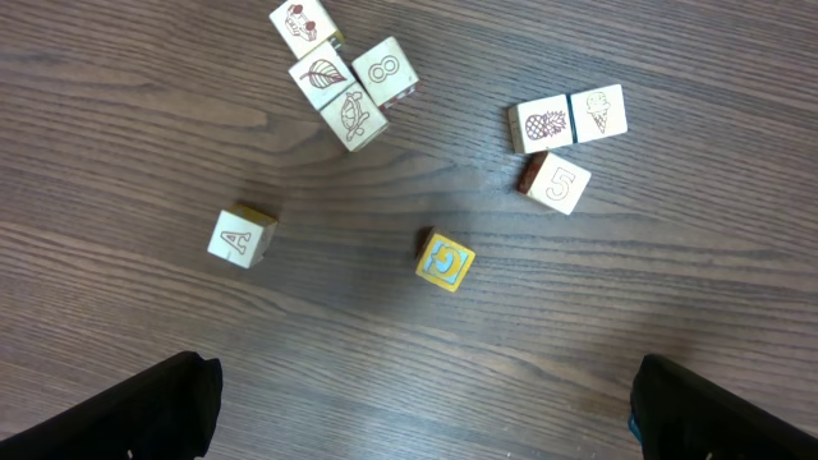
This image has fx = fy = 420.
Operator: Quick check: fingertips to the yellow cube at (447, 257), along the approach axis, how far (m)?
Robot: The remaining forward travel before the fingers are even with the yellow cube at (447, 257) is 0.160 metres.
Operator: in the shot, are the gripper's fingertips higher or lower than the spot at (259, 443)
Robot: In the shot, the gripper's fingertips appear higher than the spot at (259, 443).
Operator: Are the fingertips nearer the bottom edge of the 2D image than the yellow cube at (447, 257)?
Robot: Yes.
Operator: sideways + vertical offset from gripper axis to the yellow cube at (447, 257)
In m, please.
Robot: To line the gripper up with the yellow cube at (447, 257) in its own frame, it should move 0.024 metres to the right and 0.059 metres down.
